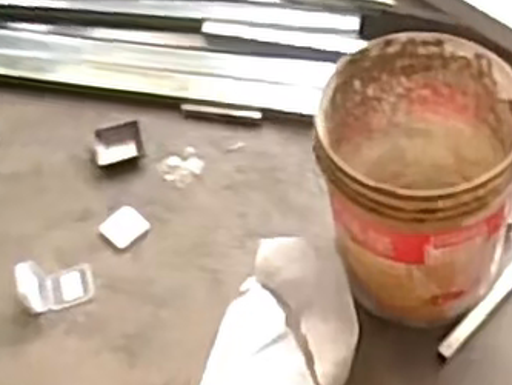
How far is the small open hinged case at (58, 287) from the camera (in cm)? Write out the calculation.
Opposite edges: (15, 287), (94, 287)
Real size ≈ 13.1 cm
Size in pixels = 94 - 15 = 79 px
Focal length ≈ 990 px
Distance = focal length × real size / size in pixels = 990 × 13.1 / 79 = 164.2 cm
